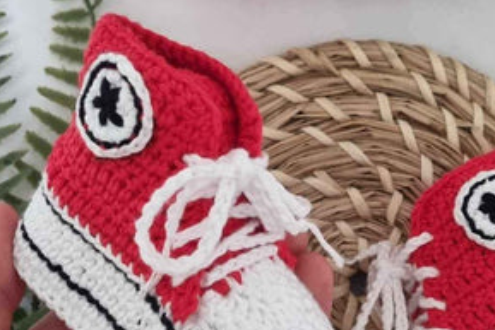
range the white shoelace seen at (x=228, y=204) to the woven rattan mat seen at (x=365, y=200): 10.4 cm.
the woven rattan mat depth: 43.1 cm.
